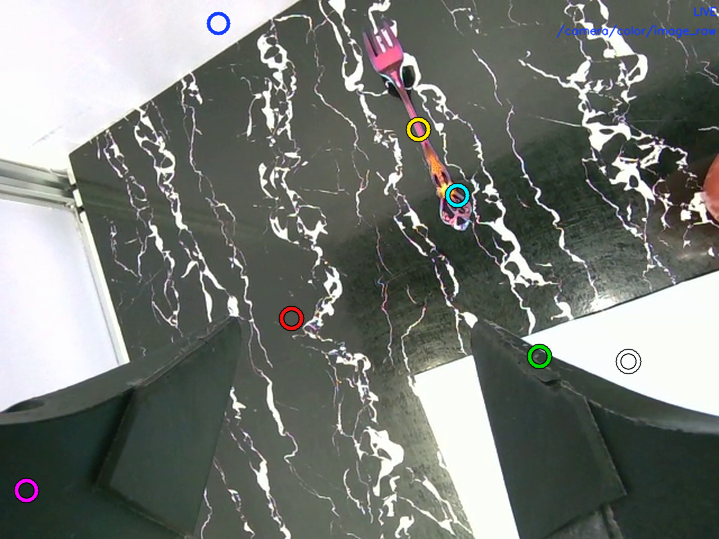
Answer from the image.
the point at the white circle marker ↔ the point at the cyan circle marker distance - 17.7 centimeters
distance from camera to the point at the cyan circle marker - 35.6 centimeters
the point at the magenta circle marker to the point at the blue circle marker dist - 44.3 centimeters
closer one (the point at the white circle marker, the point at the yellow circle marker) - the point at the white circle marker
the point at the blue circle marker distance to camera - 40.3 centimeters
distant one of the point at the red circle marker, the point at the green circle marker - the point at the red circle marker
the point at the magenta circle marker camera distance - 5.7 centimeters
